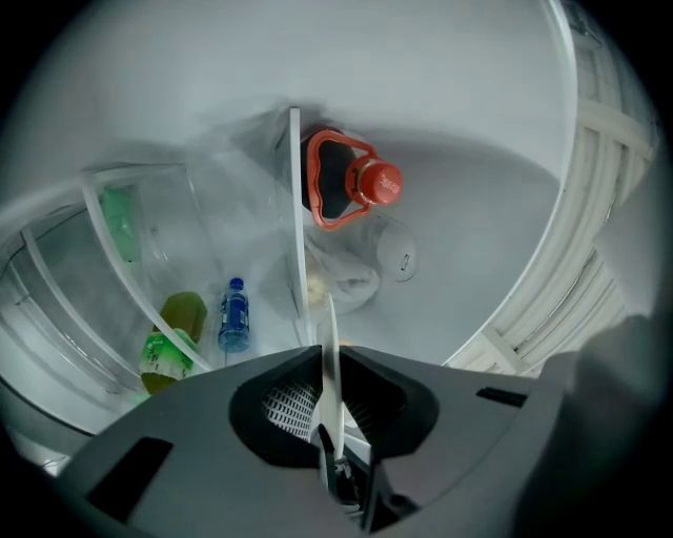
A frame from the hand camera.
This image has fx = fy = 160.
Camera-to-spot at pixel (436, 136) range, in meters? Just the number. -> 0.126
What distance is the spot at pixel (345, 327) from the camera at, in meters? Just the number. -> 0.394
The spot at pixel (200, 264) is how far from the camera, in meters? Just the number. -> 0.363
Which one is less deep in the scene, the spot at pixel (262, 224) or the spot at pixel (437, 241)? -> spot at pixel (437, 241)
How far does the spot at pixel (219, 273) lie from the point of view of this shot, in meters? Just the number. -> 0.403
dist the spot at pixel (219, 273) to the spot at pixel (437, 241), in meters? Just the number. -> 0.536
